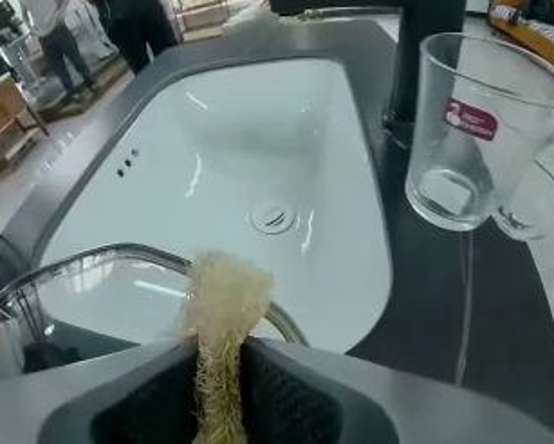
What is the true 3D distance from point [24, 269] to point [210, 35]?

3.679 metres.

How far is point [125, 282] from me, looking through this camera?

0.171 metres.

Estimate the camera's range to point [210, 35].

2.924 metres.

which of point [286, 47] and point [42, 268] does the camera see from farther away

Point [286, 47].

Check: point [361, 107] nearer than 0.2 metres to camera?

No.

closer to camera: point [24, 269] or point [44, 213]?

Point [24, 269].

